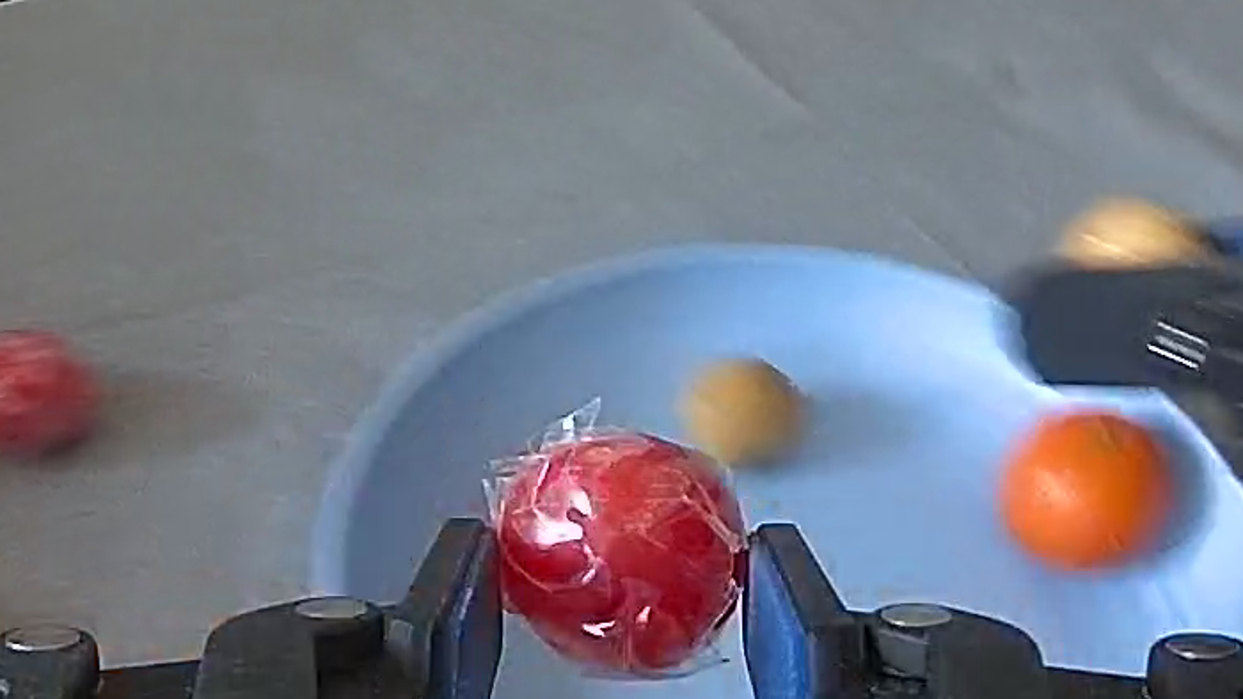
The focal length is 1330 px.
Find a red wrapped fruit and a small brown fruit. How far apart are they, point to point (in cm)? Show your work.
Red wrapped fruit: pixel (615, 554), depth: about 14.6 cm
Small brown fruit: pixel (743, 412), depth: about 29.6 cm
Gap across the image: about 2.7 cm
Depth gap = 29.6 - 14.6 = 15.0 cm
Total distance = sqrt(gap across the image^2 + depth gap^2) = sqrt(2.7^2 + 15.0^2) = 15.2 cm
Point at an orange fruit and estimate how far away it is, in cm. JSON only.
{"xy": [1085, 486], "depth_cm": 26.8}
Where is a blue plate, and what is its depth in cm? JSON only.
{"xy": [490, 350], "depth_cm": 29.8}
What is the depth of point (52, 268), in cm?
34.7
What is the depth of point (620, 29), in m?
0.479
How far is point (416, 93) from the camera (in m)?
0.436
